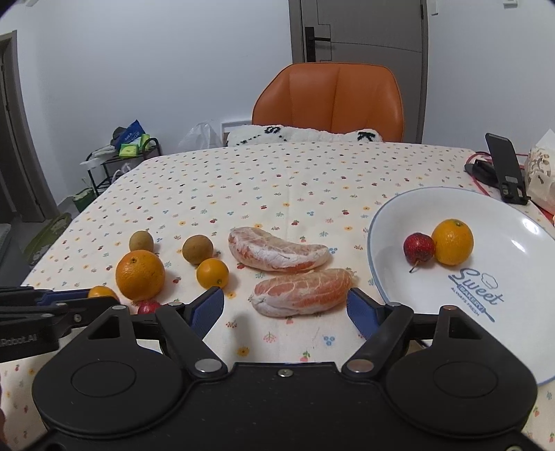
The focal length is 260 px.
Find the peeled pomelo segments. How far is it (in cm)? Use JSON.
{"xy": [302, 291], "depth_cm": 16.1}
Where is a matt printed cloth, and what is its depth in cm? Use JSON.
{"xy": [278, 180], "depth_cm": 34.3}
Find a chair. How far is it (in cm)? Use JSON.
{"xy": [333, 101], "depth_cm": 73.5}
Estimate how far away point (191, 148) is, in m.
1.468
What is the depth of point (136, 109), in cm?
154.0
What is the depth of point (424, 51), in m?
1.215
